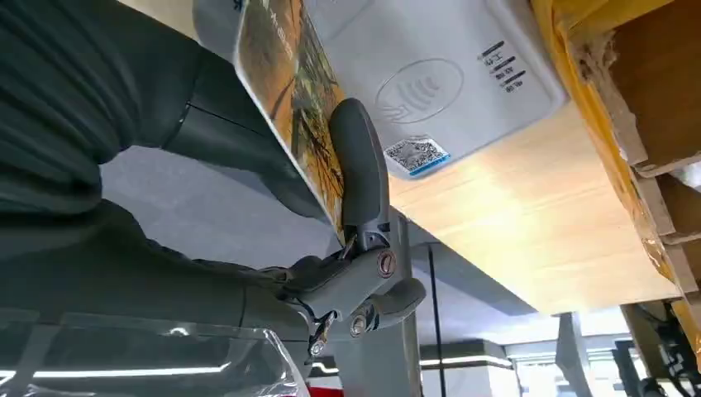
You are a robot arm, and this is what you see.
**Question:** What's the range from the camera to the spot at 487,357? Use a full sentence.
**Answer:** The estimated depth of the spot at 487,357 from the camera is 4.62 m.

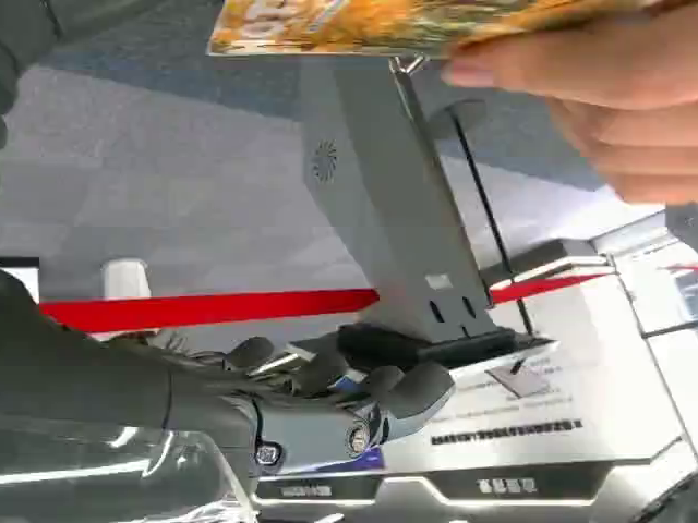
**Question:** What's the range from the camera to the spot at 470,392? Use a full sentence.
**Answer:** The estimated depth of the spot at 470,392 from the camera is 5.23 m.

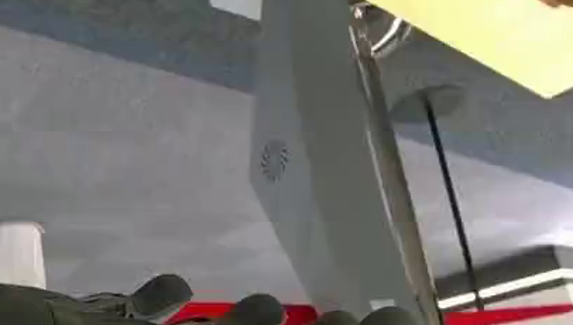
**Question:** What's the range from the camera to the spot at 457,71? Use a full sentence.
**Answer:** The estimated depth of the spot at 457,71 from the camera is 2.18 m.

